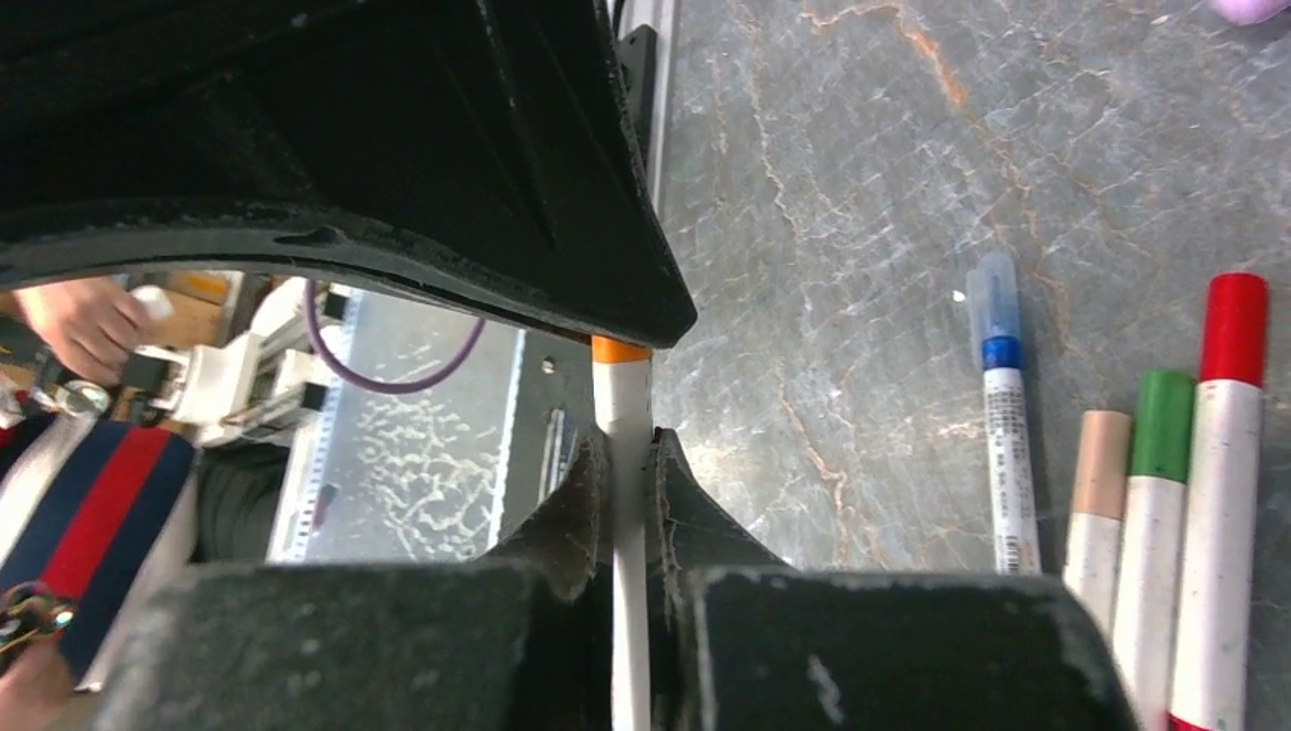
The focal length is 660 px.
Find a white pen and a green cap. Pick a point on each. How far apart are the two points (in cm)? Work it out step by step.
White pen: at (993, 280), depth ≈ 22.4 cm
Green cap: at (1163, 419), depth ≈ 17.9 cm
Difference across the image ≈ 5.0 cm
Depth difference = 22.4 − 17.9 = 4.5 cm
Total distance = √(difference across the image² + depth difference²) = √(5.0² + 4.5²) = 6.7 cm
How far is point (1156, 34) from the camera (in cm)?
21.4
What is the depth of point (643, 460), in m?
0.12
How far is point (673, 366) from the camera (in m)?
0.34
